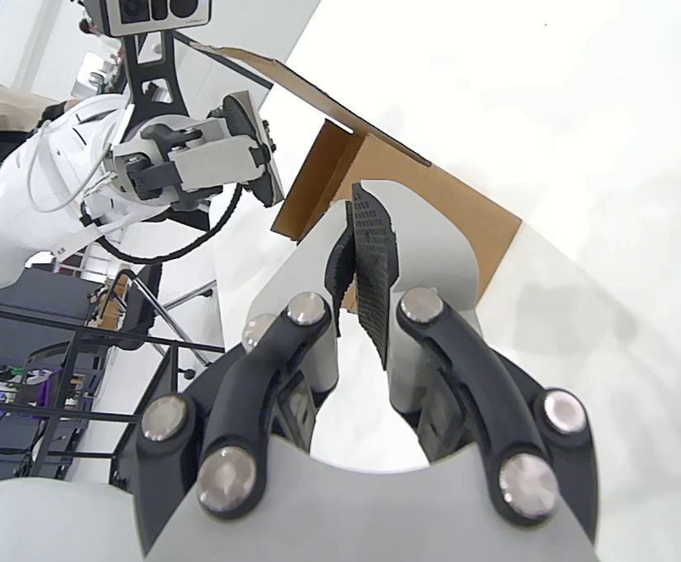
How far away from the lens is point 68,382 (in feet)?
4.512

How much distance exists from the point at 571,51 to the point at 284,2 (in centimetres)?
74.4

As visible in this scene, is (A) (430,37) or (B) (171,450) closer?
(B) (171,450)

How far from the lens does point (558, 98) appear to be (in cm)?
21.0

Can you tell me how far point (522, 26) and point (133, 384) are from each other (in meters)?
3.549

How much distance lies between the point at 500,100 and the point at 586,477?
0.250 metres

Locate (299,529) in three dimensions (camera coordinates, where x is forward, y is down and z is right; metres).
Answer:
(0.059, 0.033, -0.006)

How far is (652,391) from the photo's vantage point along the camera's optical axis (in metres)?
0.152

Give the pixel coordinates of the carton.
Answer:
(452, 202)

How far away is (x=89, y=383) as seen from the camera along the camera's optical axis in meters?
3.958

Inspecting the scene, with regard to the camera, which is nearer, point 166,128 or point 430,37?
point 166,128

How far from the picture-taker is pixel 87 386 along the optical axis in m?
3.952

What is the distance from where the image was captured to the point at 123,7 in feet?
0.678

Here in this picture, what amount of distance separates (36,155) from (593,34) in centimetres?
42.9

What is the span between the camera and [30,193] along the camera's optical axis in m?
0.341

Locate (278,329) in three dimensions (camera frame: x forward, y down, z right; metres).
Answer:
(0.087, 0.010, -0.013)

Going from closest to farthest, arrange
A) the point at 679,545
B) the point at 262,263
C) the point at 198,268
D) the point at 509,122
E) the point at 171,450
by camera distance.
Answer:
the point at 171,450 < the point at 679,545 < the point at 509,122 < the point at 262,263 < the point at 198,268

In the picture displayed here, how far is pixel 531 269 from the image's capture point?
0.207 m
